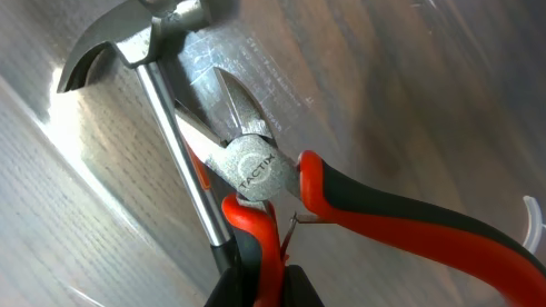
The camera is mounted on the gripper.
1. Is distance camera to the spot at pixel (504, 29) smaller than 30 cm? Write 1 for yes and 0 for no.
1
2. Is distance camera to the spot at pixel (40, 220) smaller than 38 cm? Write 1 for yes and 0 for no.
1
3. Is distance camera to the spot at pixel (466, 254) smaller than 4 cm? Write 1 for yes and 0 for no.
0
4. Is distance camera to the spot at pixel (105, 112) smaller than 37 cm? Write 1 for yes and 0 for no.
1
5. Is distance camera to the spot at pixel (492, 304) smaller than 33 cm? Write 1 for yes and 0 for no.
1
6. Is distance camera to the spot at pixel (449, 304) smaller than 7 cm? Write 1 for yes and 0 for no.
0
